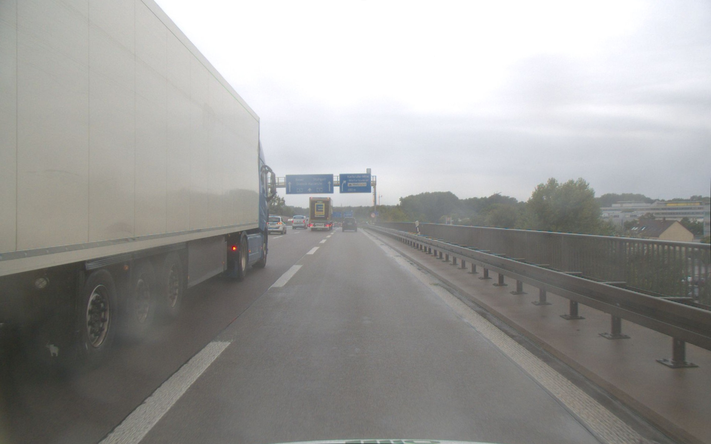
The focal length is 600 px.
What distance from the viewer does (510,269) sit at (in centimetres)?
1048

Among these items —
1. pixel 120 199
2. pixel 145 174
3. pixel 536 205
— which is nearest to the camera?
pixel 120 199

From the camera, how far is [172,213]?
7923 millimetres

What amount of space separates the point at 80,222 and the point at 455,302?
21.1ft

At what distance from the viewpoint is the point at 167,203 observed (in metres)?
7.70

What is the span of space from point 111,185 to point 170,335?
219cm

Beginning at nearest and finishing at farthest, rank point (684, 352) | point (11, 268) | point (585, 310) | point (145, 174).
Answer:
point (11, 268), point (684, 352), point (145, 174), point (585, 310)

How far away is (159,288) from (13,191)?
12.3ft

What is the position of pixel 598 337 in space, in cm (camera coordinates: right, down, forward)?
(267, 127, 672)

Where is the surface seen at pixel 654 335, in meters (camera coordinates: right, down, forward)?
(3.27, 1.24, 6.65)

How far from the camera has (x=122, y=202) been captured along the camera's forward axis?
20.1ft

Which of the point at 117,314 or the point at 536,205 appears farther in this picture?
the point at 536,205

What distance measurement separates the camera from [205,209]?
32.5 feet

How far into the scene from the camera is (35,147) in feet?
14.4

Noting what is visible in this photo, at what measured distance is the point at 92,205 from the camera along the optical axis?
543 cm

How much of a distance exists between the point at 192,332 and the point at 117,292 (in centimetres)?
138

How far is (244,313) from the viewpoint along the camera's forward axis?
900cm

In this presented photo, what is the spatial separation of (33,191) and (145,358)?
7.69 ft

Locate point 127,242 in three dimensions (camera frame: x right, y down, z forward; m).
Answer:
(-2.46, 0.25, 6.30)

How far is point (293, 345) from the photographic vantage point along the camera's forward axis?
6766mm

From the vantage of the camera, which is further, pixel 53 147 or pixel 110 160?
pixel 110 160

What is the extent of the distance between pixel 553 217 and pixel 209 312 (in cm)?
5985

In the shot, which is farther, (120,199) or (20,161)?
(120,199)
